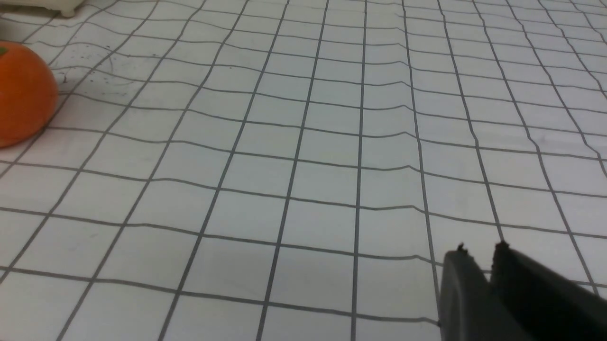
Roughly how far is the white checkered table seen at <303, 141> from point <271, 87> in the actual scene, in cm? About 8.2 cm, straight-line.
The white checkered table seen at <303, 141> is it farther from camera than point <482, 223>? yep
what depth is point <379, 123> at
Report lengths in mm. About 360 mm.
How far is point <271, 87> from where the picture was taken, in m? The camera is 0.390 m from point <271, 87>.
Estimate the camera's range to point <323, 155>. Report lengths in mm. 326 mm.
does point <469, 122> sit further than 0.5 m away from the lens nope
